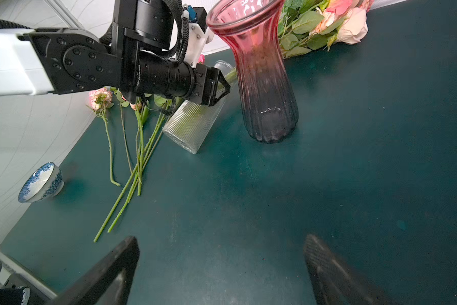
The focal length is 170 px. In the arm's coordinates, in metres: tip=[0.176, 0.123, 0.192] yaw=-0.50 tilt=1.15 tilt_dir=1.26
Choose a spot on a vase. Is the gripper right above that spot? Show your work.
Vase: pixel (242, 21)
Spot straight below the gripper: (270, 273)
Gap right in the picture ≈ 0.037 m (measured in the arm's xy plane; from this camera angle, the point appears left of the landing spot)
Gap up in the picture ≈ 0.196 m
Picture right, in the arm's axes = (cos(yaw), sin(yaw)) = (cos(-0.50), sin(-0.50)) = (0.878, -0.479)
Picture up, in the arm's axes = (-sin(yaw), cos(yaw)) = (0.479, 0.878)
Move = gap right · picture right + gap up · picture up = 0.037 · (0.878, -0.479) + 0.196 · (0.479, 0.878) = (0.126, 0.154) m
Goal = tip + move = (0.176, 0.123) + (0.126, 0.154) = (0.302, 0.277) m
Distance to move = √(0.126² + 0.154²) = 0.199 m
Lined up (within 0.02 m)? 0.199 ≥ 0.02, so no
